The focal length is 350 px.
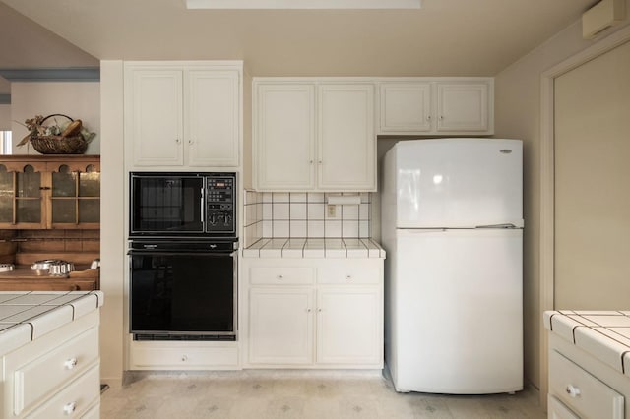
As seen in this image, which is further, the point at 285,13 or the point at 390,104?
the point at 390,104

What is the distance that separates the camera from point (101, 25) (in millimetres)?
1891

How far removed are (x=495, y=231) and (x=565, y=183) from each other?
46cm

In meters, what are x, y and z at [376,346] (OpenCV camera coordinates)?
(0.43, 0.95, 2.41)

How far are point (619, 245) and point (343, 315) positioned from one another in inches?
62.0

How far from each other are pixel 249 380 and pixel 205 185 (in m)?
1.40

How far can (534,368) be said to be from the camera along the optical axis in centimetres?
225

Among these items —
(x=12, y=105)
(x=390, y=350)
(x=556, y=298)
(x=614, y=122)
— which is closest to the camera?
(x=614, y=122)

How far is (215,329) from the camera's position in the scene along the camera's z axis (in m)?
2.34

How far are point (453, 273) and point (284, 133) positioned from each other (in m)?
1.56

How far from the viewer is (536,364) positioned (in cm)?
220

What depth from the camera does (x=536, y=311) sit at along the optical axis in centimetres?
220

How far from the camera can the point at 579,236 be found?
192cm

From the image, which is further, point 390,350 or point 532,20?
point 390,350

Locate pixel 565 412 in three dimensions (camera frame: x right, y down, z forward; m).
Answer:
(0.80, 0.65, 1.11)

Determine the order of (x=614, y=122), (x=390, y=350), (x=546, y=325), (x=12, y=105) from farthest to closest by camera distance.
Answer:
(x=12, y=105)
(x=390, y=350)
(x=614, y=122)
(x=546, y=325)

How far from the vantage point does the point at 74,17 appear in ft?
5.94

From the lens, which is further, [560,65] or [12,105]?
[12,105]

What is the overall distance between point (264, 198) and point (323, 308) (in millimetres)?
1146

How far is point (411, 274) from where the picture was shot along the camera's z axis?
218 cm

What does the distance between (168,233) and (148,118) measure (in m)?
0.82

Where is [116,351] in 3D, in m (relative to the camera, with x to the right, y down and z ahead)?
(-1.36, 0.98, 2.38)

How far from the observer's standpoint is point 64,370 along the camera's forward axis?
3.82 feet
